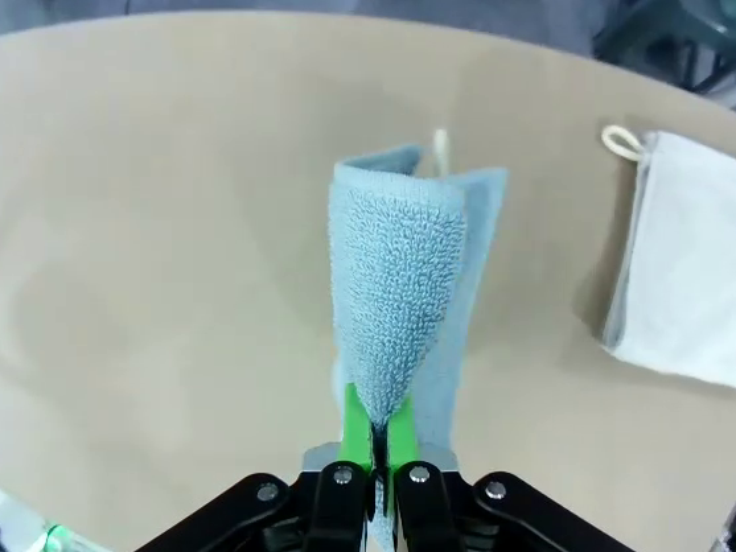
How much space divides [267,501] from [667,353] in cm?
32.8

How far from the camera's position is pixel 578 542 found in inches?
2.98

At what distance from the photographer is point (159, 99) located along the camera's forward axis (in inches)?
14.29

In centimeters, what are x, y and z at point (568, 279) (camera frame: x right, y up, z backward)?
(15.2, -0.2, -34.1)

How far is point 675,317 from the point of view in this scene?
30.8 centimetres

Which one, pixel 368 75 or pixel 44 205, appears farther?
pixel 44 205

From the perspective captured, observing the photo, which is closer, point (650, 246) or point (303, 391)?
point (650, 246)

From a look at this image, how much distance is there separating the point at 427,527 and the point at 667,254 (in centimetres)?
31.4

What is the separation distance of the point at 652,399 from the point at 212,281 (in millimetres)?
382

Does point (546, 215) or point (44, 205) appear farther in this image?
point (44, 205)

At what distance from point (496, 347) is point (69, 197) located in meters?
0.405

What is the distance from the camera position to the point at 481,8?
3.601ft

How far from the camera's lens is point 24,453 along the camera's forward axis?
1.504 feet

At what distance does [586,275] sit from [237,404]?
30.7cm

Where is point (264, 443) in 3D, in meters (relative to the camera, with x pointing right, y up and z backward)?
(-0.091, -0.147, -0.399)

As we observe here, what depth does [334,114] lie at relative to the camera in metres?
0.346

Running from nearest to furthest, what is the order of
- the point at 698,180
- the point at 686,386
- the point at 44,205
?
the point at 698,180, the point at 686,386, the point at 44,205

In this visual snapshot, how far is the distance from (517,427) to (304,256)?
219mm

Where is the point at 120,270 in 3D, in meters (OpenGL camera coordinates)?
(-0.222, 0.007, -0.393)

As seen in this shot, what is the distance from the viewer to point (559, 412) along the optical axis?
357mm

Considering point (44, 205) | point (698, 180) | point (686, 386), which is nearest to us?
point (698, 180)

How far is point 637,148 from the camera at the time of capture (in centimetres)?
31.3

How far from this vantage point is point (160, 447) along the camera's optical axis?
41.8 centimetres
